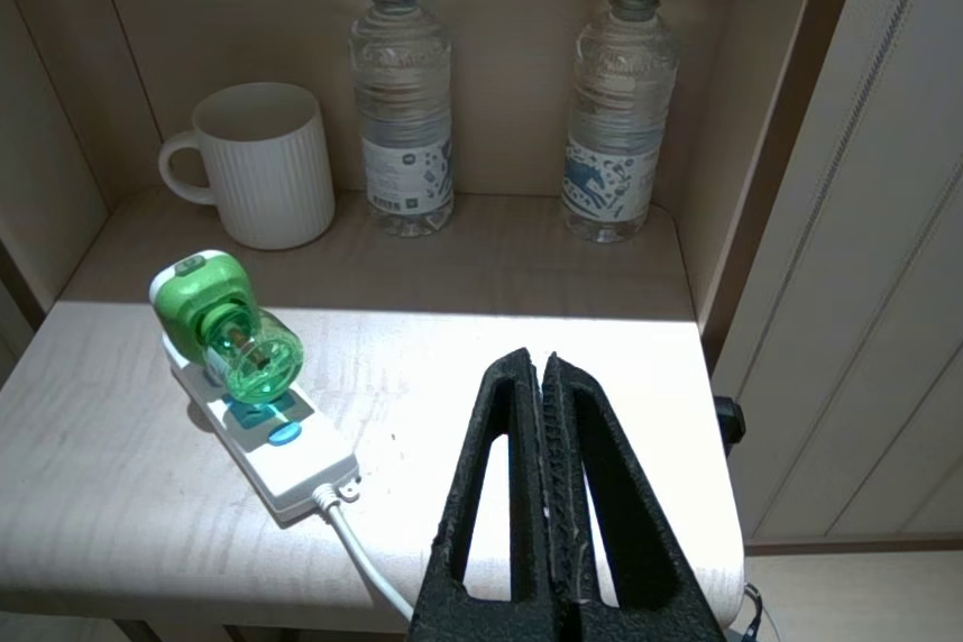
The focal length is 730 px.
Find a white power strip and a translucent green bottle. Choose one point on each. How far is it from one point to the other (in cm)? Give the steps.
White power strip: at (291, 450), depth ≈ 42.8 cm
Translucent green bottle: at (231, 338), depth ≈ 40.9 cm
Offset in the image plane ≈ 7.0 cm
Depth offset = 42.8 − 40.9 = 1.9 cm
Distance = √(offset in the image plane² + depth offset²) = √(7.0² + 1.9²) = 7.3 cm
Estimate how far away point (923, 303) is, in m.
0.640
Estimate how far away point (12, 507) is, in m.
0.436
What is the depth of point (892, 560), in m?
1.171
